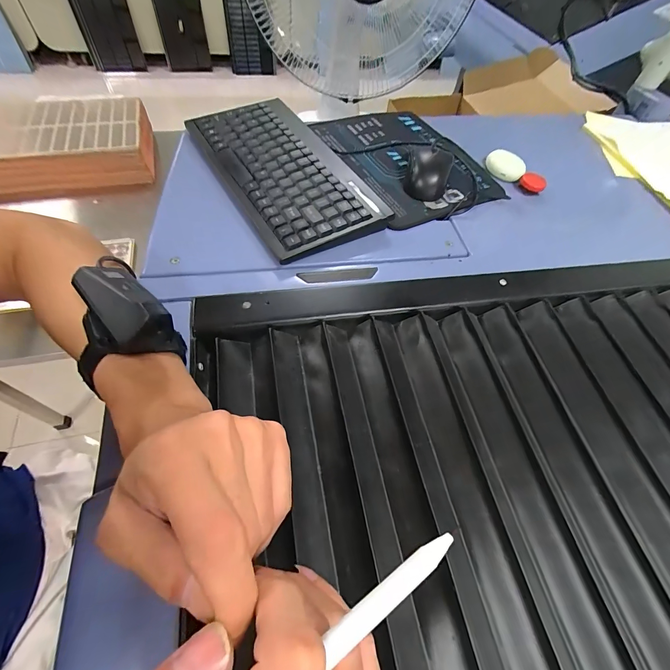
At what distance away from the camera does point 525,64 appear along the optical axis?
3.591 feet

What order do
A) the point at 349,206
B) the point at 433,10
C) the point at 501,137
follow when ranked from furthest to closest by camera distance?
the point at 433,10 → the point at 501,137 → the point at 349,206

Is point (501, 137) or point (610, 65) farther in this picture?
point (610, 65)

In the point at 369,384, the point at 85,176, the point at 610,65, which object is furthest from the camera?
the point at 610,65

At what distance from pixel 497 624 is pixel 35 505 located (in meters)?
0.494

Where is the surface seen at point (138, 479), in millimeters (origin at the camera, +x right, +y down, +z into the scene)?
(-79, 58, 133)

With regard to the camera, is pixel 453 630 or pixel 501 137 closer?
pixel 453 630

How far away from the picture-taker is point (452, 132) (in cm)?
56.0

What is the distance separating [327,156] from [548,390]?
377mm

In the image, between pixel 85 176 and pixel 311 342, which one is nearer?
pixel 311 342

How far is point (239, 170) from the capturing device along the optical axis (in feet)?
1.311

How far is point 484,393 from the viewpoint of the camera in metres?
0.312

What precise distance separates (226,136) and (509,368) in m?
0.440

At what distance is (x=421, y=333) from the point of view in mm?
328

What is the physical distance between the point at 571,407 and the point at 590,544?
113mm

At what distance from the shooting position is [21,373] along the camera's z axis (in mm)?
1034

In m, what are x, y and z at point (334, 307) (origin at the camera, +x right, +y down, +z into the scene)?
(0.000, -0.027, 0.327)

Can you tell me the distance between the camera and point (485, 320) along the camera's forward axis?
0.354 m

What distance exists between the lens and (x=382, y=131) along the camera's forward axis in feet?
1.703

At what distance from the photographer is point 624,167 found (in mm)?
538

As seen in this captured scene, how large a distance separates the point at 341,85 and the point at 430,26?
0.733 ft

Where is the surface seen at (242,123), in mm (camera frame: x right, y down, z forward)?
(-124, -285, 444)

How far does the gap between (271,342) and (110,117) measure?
0.882 metres
